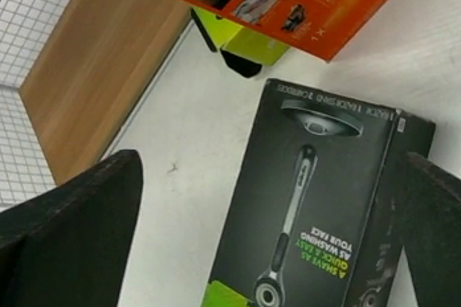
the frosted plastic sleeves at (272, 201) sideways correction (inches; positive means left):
Not in the image.
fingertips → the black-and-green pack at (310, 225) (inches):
6.1
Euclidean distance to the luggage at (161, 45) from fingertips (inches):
Not in the image.
